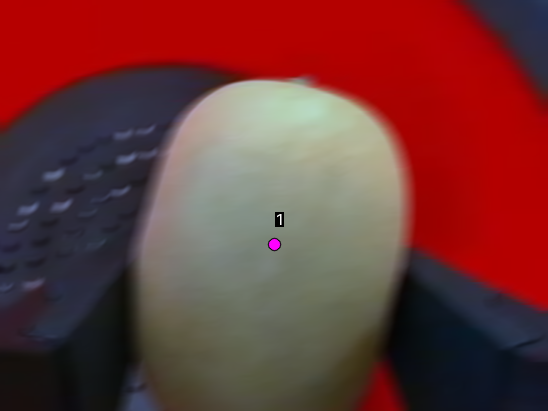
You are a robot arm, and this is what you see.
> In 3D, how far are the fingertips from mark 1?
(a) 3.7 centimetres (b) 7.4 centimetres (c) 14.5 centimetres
a
